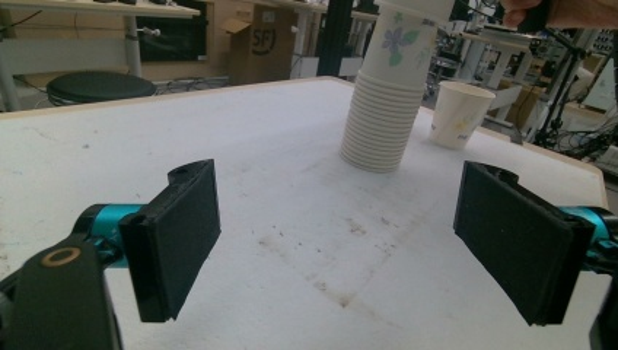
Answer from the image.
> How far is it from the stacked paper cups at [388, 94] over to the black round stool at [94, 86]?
~1093 millimetres
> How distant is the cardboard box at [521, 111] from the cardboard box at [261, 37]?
I get 2405 millimetres.
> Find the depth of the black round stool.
I'd estimate 1035 millimetres.
